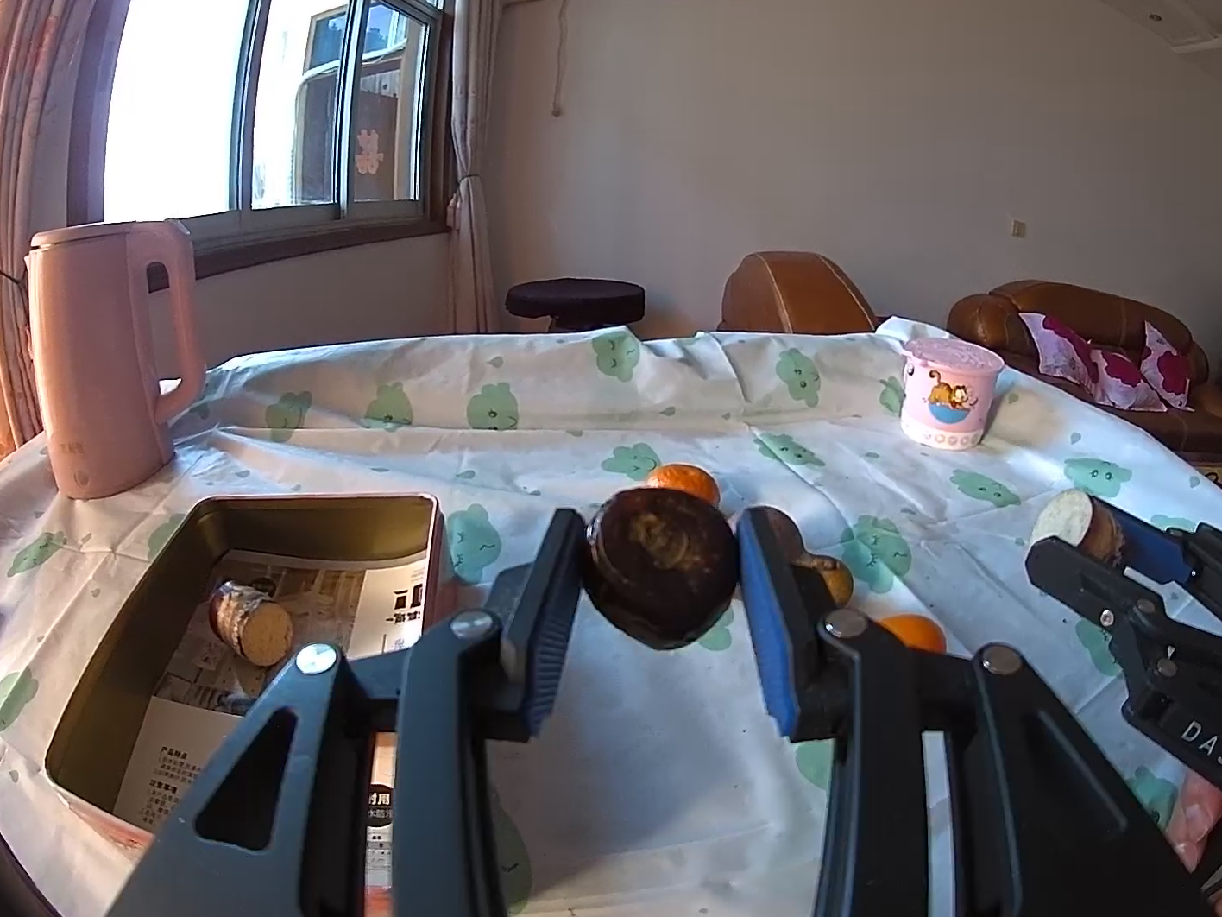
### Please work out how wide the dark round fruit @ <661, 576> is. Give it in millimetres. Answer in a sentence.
The width across the dark round fruit @ <661, 576> works out to 34 mm.

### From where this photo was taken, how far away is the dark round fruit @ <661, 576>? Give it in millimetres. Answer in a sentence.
The distance from the camera to the dark round fruit @ <661, 576> is 101 mm.

